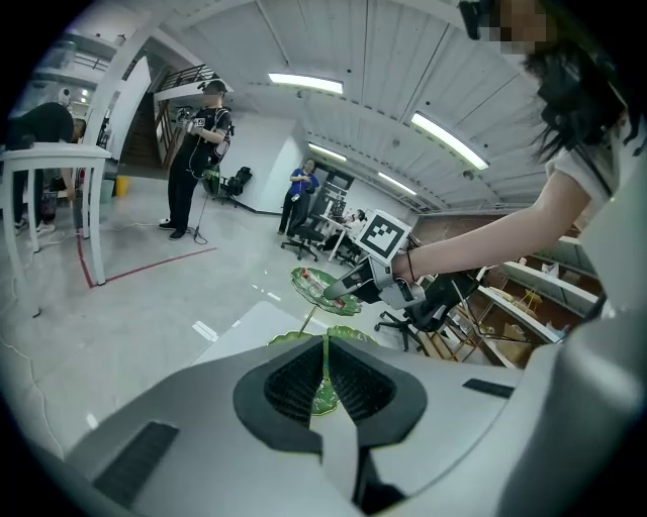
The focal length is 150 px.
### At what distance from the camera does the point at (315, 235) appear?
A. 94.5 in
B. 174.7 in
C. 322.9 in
A

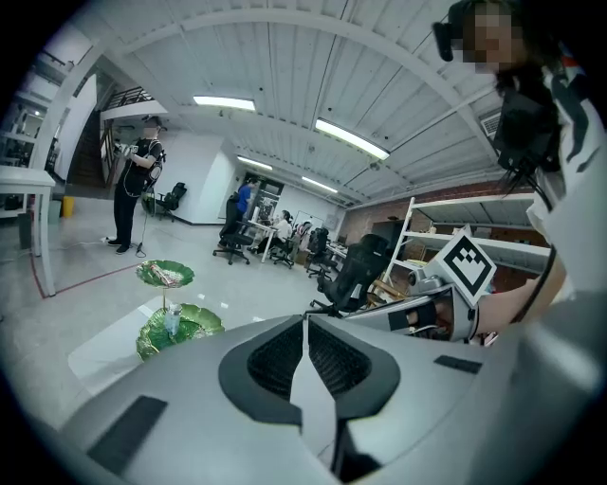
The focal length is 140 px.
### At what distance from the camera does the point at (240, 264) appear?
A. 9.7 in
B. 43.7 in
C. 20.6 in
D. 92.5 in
D

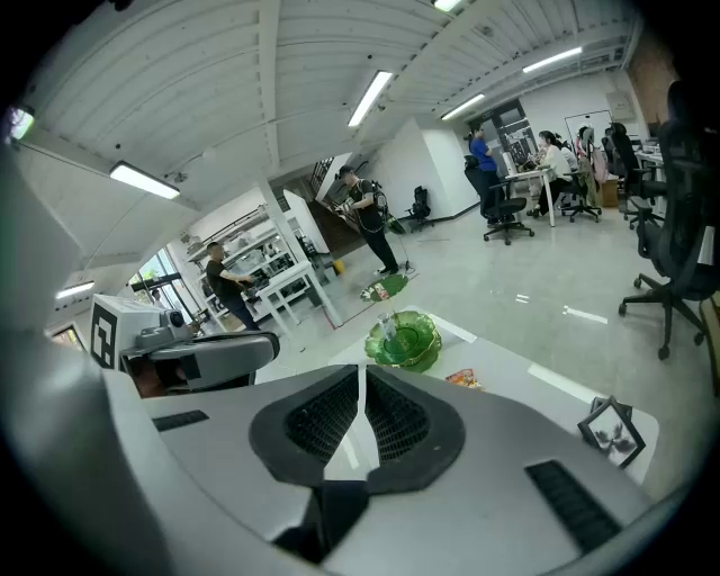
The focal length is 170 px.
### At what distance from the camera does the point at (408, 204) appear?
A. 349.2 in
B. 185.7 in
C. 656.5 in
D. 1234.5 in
B

